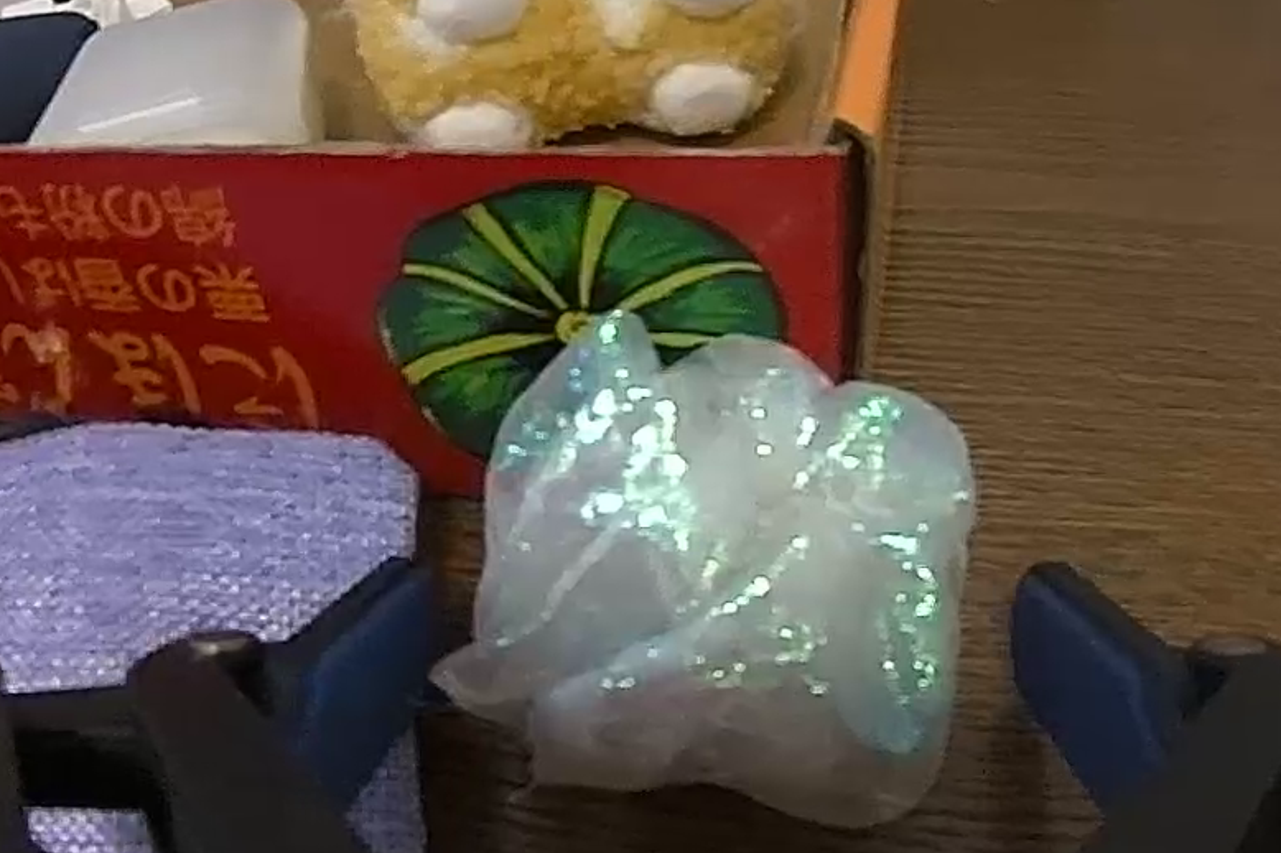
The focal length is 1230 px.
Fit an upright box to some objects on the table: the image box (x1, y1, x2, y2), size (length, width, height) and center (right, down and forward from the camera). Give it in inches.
1. iridescent plastic bag: [436, 313, 975, 825], [2.0, 1.7, 2.5], [0.4, 1.1, 5.4] in

